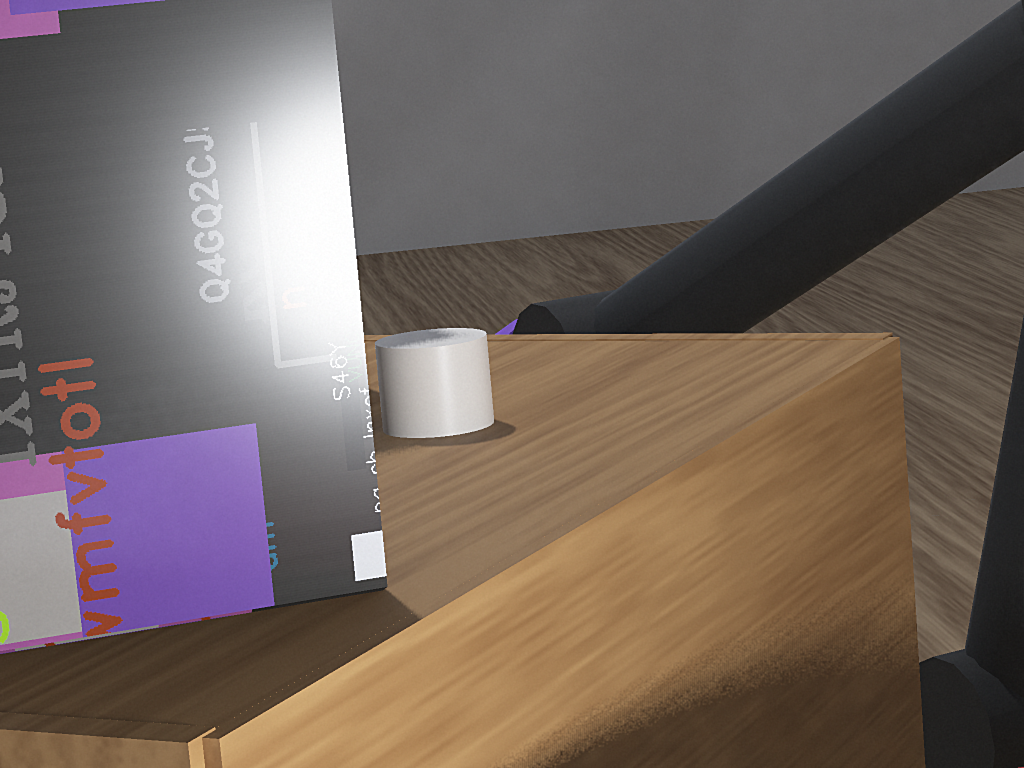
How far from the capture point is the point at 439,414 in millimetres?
710

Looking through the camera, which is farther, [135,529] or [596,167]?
[596,167]

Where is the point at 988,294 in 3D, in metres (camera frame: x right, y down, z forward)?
(0.484, -0.091, 2.816)

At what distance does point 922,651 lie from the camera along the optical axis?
62.91 inches

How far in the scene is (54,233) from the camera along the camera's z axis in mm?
528

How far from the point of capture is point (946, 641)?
161.4cm

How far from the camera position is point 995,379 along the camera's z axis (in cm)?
237.5

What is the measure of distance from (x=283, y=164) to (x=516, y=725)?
0.127m

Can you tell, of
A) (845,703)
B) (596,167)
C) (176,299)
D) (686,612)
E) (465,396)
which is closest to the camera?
(176,299)

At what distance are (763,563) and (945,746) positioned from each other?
1.281ft

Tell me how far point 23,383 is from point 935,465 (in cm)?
159.3

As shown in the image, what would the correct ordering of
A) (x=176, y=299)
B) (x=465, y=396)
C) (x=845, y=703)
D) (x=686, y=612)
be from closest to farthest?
(x=176, y=299) → (x=686, y=612) → (x=465, y=396) → (x=845, y=703)

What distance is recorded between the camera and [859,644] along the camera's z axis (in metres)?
0.767

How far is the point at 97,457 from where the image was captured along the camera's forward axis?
537 millimetres

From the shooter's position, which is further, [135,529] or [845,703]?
[845,703]

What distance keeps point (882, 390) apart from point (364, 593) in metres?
0.264

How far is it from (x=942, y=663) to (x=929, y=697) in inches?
0.73

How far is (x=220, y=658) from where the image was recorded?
1.709ft

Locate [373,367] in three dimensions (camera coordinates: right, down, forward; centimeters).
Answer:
(-4.1, -0.5, 82.2)

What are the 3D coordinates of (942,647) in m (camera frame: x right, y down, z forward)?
(0.249, 0.152, 1.602)

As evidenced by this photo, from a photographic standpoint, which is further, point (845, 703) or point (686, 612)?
point (845, 703)

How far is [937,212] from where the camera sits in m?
3.466

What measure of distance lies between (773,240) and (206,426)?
56.3 cm
